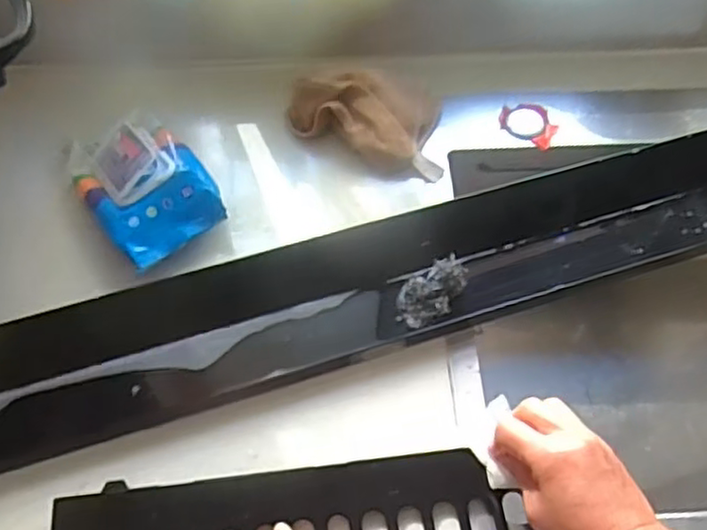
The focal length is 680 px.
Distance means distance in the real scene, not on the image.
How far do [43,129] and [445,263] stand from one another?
0.40m

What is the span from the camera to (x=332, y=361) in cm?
54.3

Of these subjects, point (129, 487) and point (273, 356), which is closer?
point (129, 487)

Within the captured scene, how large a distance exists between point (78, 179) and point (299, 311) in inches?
9.49

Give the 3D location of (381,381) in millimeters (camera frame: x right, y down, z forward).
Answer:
(21, 91, 531)

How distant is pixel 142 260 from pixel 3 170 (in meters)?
0.18

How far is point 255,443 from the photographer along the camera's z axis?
0.51 metres

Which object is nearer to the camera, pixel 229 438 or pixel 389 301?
pixel 229 438

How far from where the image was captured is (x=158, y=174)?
1.913ft

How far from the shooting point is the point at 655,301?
3.821 feet

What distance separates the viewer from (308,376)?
1.762ft

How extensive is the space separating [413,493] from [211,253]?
0.27 meters

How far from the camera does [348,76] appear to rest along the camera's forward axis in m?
0.66

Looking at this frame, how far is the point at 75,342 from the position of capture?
700 millimetres

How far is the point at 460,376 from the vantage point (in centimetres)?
54.4

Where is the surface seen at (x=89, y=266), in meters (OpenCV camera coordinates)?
(-0.232, 0.001, 0.592)

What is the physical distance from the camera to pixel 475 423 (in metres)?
0.52

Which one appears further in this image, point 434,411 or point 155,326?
point 155,326

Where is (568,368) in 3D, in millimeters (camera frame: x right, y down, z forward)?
(236, 114, 750)

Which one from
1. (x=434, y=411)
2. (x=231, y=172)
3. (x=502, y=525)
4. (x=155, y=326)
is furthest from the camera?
(x=155, y=326)

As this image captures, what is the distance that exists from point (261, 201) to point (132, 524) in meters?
0.29

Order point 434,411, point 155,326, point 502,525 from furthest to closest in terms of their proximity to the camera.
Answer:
1. point 155,326
2. point 434,411
3. point 502,525

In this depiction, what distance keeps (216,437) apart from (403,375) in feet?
0.50
